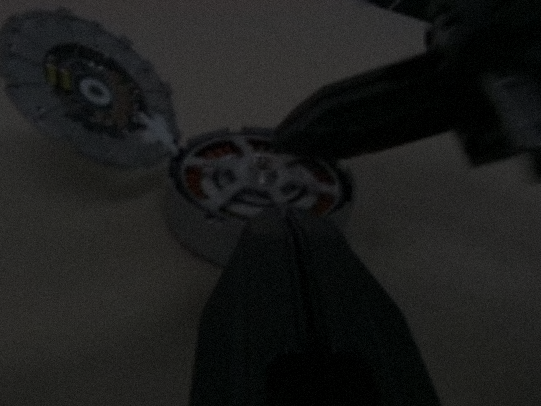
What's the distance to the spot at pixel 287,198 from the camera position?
19.2 cm
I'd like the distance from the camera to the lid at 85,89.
18.6 cm
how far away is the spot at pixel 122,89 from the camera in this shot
20.3 cm
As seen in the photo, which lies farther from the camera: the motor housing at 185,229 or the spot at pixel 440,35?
The motor housing at 185,229
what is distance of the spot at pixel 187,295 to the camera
17.0 cm
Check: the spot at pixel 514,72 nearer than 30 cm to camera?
Yes
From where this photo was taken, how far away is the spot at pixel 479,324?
18.6 cm
